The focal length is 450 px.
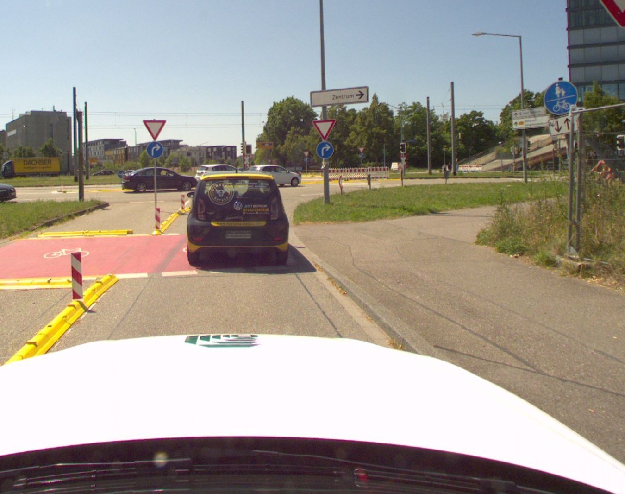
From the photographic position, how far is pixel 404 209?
49.4 ft

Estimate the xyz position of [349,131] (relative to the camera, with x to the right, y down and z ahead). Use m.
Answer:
(5.88, -19.43, 77.14)

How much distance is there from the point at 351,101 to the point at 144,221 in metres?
8.24

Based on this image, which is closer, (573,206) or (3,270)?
(3,270)

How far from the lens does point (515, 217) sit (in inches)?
308

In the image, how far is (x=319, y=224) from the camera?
39.8ft

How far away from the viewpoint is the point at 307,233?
34.3 ft

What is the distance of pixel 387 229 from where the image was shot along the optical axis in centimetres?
1108

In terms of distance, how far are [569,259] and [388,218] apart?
7.05 m

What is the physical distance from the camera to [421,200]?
684 inches

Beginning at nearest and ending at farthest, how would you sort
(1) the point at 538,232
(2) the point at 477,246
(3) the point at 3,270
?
(3) the point at 3,270, (1) the point at 538,232, (2) the point at 477,246

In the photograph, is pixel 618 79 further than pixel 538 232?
Yes

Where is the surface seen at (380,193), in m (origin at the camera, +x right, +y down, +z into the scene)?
(2.84, -2.44, 21.01)

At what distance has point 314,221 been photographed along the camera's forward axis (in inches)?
495

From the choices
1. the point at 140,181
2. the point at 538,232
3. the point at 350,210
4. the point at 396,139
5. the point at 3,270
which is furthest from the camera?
the point at 396,139

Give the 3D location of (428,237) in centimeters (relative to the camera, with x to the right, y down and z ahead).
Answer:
(211, -25, 950)

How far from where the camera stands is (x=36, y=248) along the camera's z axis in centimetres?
792

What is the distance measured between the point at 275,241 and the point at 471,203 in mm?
12445

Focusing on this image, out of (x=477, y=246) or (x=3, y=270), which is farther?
(x=477, y=246)

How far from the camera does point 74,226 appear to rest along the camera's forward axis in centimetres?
1080

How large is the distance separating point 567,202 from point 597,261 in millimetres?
966

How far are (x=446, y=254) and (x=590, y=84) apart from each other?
8398 centimetres

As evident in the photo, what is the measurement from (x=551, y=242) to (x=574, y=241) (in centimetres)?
25
